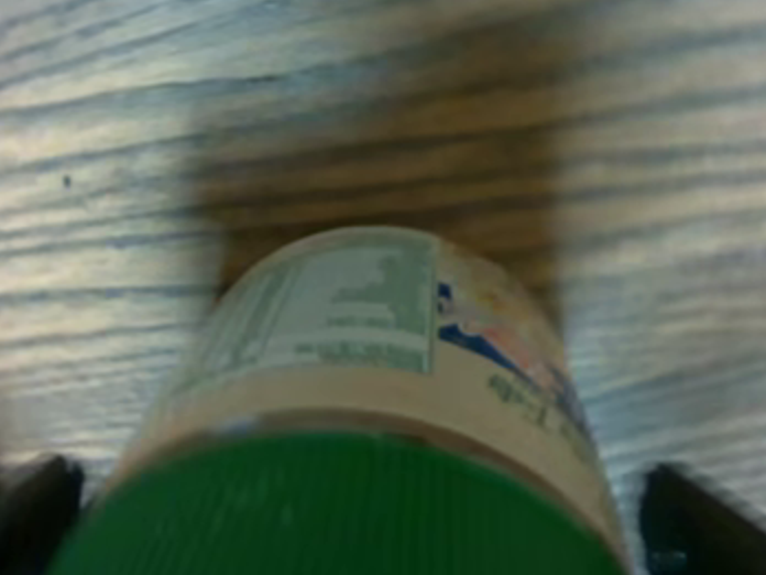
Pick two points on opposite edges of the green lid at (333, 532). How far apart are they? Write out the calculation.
True size ≈ 5.0 cm
Edges: (75, 532), (588, 532)
Size in pixels = 588 - 75 = 513 px
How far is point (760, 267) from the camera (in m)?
0.123
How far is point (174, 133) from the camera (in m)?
0.122
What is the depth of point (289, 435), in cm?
6.8
